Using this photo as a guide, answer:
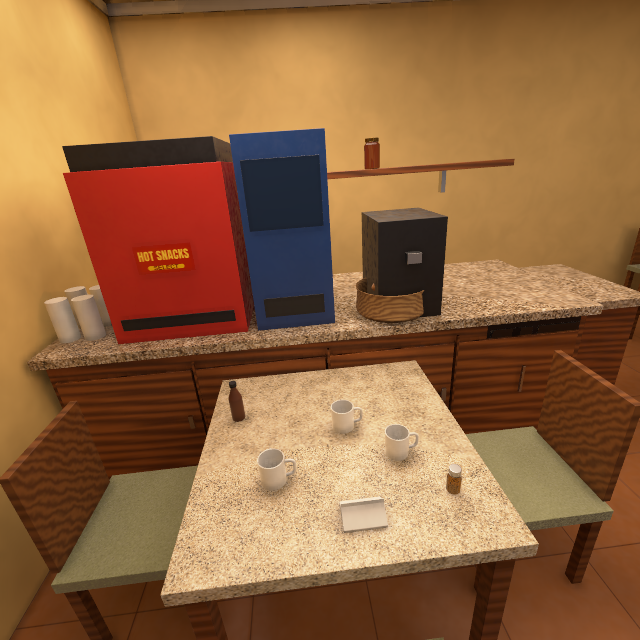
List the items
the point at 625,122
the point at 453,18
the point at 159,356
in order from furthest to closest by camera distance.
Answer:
1. the point at 625,122
2. the point at 453,18
3. the point at 159,356

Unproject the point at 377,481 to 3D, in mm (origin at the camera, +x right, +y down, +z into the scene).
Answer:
(190, 534, 1190)

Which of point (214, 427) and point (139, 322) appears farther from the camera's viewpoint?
point (139, 322)

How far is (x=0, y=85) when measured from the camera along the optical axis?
5.665 feet

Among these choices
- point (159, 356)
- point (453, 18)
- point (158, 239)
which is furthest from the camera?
point (453, 18)

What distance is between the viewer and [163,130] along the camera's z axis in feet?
10.740

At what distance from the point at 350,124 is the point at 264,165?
225.2cm

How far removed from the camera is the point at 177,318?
177.4 cm

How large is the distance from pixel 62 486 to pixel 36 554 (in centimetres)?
69.0

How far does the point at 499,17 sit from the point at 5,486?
4556 millimetres

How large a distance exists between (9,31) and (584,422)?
324.6 centimetres

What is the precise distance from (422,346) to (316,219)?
2.793 ft

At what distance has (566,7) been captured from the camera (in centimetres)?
318.0

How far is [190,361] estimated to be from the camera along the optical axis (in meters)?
1.826

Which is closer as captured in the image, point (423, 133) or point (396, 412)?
point (396, 412)

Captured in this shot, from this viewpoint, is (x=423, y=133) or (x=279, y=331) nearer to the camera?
(x=279, y=331)

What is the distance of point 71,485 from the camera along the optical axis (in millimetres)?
1377

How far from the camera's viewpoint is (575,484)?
1.465 meters

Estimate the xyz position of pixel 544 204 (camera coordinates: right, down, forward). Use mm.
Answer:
(2402, -1236, 3852)

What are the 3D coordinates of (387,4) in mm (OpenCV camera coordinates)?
(573, -2680, 3059)

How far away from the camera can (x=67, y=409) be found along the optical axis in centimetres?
140.7

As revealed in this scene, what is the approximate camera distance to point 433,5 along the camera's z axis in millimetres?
3089

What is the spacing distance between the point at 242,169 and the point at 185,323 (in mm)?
782
